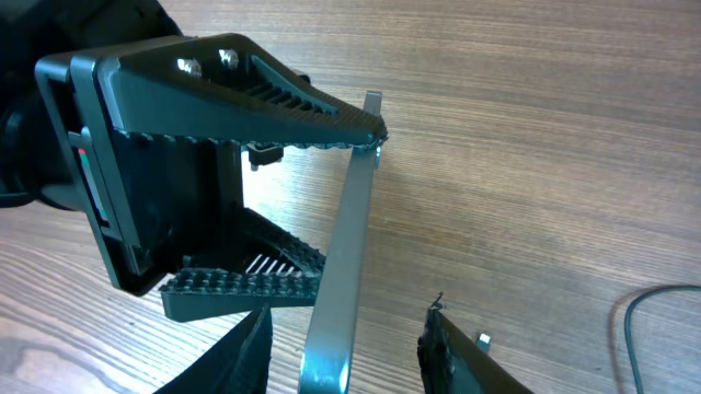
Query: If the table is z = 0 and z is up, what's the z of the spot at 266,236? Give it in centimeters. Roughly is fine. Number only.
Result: 19
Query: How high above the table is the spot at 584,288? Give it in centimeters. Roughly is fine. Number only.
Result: 0
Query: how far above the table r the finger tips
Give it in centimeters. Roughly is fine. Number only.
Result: 27
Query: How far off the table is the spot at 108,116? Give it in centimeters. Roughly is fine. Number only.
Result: 28
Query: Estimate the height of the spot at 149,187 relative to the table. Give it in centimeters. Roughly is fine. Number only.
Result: 25
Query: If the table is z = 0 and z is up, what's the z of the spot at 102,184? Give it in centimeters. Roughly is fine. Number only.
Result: 27
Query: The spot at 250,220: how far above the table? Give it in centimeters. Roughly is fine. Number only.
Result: 19
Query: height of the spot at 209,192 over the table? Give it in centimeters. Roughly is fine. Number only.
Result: 21
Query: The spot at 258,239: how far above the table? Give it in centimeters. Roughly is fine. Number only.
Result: 19
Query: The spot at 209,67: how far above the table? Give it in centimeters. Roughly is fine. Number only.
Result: 27
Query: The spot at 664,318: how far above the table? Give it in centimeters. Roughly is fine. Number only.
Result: 0
